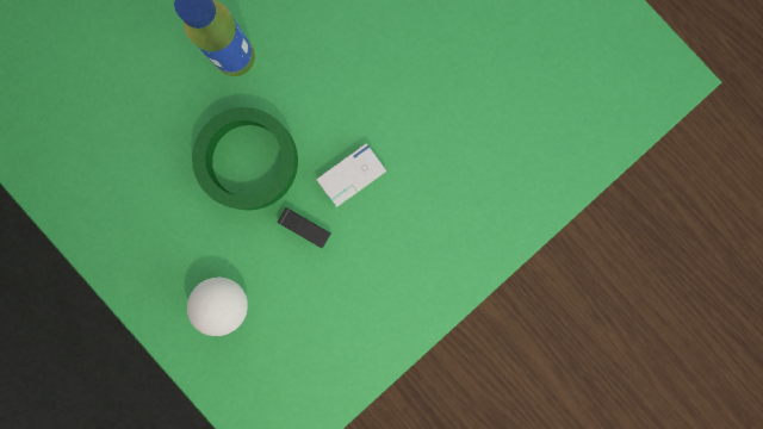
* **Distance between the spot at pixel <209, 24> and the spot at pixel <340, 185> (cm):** 19.0 centimeters
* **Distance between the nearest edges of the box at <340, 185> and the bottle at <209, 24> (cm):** 13.6 centimeters
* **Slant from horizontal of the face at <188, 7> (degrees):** 0°
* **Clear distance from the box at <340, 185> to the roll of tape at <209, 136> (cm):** 2.3 centimeters
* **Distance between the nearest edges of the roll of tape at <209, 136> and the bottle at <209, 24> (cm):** 3.9 centimeters
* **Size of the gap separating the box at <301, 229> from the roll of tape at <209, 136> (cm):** 1.2 centimeters
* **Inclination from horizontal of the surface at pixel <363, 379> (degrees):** 0°
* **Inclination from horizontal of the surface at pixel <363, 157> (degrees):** 0°
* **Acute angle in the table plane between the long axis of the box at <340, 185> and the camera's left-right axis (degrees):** 36°
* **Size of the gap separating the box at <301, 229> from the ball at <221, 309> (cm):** 7.2 centimeters
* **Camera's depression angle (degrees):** 88°
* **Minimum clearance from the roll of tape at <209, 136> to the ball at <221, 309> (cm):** 6.9 centimeters
